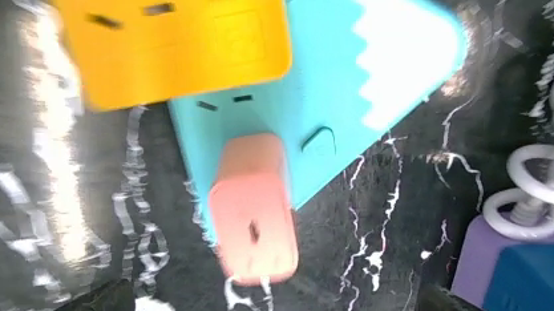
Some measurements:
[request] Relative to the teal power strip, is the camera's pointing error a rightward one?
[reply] no
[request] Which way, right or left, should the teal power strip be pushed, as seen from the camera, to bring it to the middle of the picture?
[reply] left
